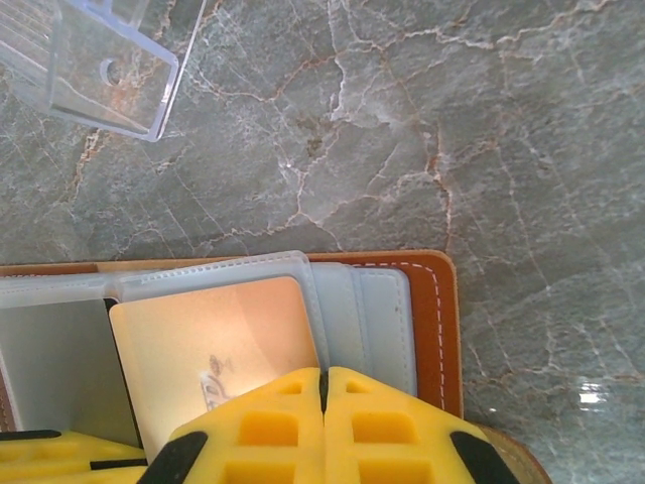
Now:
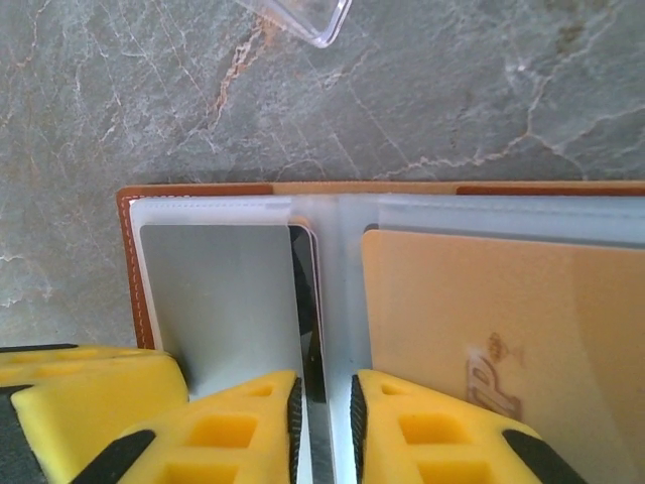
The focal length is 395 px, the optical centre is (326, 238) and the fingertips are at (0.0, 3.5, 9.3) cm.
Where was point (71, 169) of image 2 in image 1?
out of view
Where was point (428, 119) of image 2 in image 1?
[233, 200]
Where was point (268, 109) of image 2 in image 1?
[116, 188]
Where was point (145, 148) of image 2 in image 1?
[13, 217]
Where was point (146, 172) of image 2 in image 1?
[16, 238]
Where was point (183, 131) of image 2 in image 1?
[47, 203]
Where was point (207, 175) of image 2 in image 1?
[70, 242]
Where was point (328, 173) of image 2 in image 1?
[167, 240]
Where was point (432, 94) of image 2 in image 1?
[234, 181]
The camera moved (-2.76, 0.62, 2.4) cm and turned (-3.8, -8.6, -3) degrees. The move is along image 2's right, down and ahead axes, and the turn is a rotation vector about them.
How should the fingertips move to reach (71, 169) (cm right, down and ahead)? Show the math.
Same point in image 1: out of view, so can't triangulate
Estimated depth ≈ 13.9 cm
Right of the camera = (x - centre x) · depth / focal length = (71 - 326) · 13.9 / 395 = -9.0 cm
Down from the camera = (y - centre y) · depth / focal length = (169 - 238) · 13.9 / 395 = -2.4 cm
From the fingertips = (right, down, depth) - fingertips = (-9.0, -2.4, 13.9) - (0.0, 3.5, 9.3) = (-9.0, -5.9, 4.6) cm
Between the fingers? no
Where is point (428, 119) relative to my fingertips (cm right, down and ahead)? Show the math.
Same point in image 1: (233, 200)
Lens distortion: small
With the camera's turn undone = (233, 200) rotated by (3.8, 8.6, 3) degrees = (296, 171)
Parallax in x = 296 - 428 = -132 px
Pixels from centre = 296 - 326 = -30 px
Depth = (focal length · move right - pixels from centre · move ahead) / parallax = (395 · (-2.76) - (-30) · 2.4) / (-132) = (-1090.2 - (-72)) / (-132) = -1018.2 / (-132) = 7.7 cm
Right of the camera = (x - centre x) · depth / focal length = (428 - 326) · 7.7 / 395 = 2.0 cm
Down from the camera = (y - centre y) · depth / focal length = (119 - 238) · 7.7 / 395 = -2.3 cm
From the fingertips = (right, down, depth) - fingertips = (2.0, -2.3, 7.7) - (0.0, 3.5, 9.3) = (2.0, -5.8, -1.6) cm
Between the fingers? no
